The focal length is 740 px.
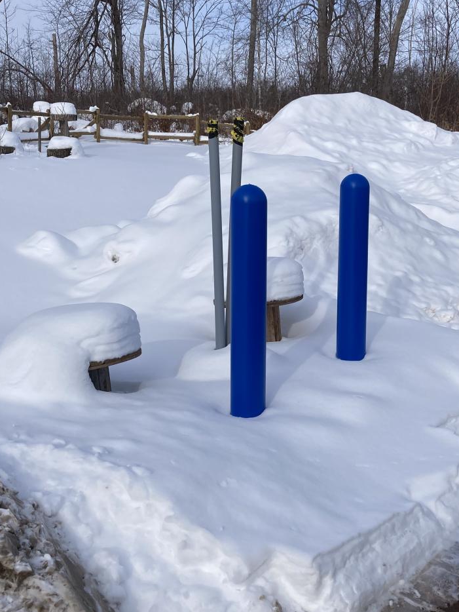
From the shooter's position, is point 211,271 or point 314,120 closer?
point 211,271

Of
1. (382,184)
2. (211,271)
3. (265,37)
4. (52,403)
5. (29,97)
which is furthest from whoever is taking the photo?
(265,37)

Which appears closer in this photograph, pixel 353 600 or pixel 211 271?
pixel 353 600

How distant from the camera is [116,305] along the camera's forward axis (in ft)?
12.4

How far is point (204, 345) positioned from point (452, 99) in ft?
63.8

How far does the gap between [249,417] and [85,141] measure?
18039mm

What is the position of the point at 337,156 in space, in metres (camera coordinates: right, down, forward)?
(2.14, -2.95, 14.55)

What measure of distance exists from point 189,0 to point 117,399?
117ft

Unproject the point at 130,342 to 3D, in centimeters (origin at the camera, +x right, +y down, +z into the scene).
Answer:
(-49, 18, 371)

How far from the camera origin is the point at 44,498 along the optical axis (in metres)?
2.67

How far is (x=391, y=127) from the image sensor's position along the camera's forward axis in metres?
16.5

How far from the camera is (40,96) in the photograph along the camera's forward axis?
30.3 metres

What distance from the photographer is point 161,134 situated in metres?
20.8

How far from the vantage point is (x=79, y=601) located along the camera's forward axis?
227cm

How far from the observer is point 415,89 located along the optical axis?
87.3ft

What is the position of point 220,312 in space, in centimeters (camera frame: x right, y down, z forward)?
(-5, 4, 443)

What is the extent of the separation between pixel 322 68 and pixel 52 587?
22.4 metres

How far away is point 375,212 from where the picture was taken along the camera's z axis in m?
7.70

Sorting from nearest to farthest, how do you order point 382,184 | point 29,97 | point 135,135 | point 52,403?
point 52,403
point 382,184
point 135,135
point 29,97

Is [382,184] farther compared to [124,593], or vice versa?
[382,184]

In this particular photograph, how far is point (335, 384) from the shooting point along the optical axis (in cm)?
417

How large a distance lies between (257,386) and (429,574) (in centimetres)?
118

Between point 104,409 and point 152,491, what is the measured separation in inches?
31.4
